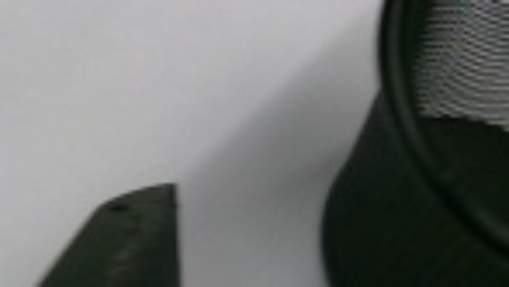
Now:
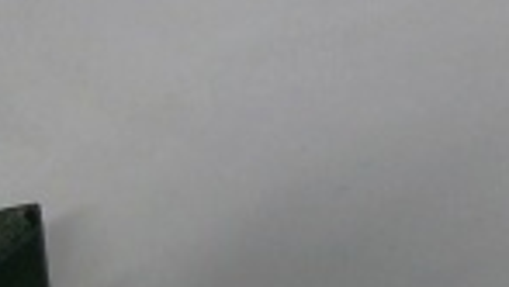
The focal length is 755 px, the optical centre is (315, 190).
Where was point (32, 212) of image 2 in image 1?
on the gripper
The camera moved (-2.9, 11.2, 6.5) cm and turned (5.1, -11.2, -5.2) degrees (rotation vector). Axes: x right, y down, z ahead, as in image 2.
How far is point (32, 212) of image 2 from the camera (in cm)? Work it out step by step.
In image 1: it moves with the camera, so can't triangulate
Estimated depth ≈ 8.8 cm
